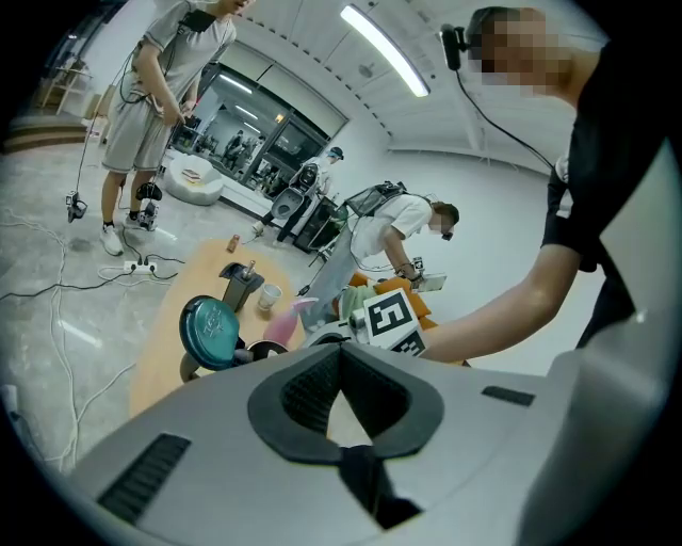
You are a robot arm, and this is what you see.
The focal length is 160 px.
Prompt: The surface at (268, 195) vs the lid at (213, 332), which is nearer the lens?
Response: the lid at (213, 332)

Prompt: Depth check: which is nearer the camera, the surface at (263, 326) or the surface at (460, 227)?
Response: the surface at (263, 326)

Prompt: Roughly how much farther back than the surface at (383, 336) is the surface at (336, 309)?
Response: about 1432 millimeters

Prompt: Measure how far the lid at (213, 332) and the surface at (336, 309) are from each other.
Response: about 1494 millimeters

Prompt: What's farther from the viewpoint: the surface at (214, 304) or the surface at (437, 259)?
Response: the surface at (437, 259)

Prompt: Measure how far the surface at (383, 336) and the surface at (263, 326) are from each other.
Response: about 470 millimeters

